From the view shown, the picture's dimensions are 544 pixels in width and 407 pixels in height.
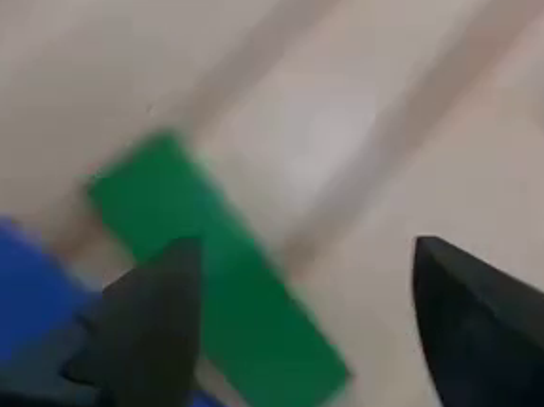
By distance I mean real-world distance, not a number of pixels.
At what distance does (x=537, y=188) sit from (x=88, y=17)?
129 millimetres

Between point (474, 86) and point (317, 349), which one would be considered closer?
point (317, 349)

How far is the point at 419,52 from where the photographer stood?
164mm

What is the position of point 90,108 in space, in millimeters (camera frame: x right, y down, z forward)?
(-43, -23, 143)

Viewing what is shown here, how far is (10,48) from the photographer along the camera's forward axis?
139 mm

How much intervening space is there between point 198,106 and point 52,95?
0.113 ft

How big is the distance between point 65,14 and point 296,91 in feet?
0.195

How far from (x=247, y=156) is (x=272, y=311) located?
0.038m

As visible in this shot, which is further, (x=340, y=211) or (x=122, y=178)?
(x=340, y=211)

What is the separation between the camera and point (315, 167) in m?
0.158

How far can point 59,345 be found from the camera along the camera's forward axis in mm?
67

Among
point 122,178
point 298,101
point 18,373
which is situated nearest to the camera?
point 18,373

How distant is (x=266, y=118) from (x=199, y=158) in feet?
0.064

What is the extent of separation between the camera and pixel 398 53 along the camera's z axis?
0.163 metres

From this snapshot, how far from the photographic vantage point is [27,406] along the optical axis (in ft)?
0.135

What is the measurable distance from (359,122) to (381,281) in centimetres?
4.2

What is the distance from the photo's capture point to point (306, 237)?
0.157 m

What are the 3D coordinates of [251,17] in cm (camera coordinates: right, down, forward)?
(-0.5, -4.7, 15.3)

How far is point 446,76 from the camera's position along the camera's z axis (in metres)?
0.167

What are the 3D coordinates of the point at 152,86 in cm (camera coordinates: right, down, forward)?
(-2.9, -2.9, 14.7)

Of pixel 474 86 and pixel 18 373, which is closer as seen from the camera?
pixel 18 373

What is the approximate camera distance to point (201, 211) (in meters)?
0.138

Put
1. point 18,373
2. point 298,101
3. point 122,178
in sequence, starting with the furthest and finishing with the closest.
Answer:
1. point 298,101
2. point 122,178
3. point 18,373
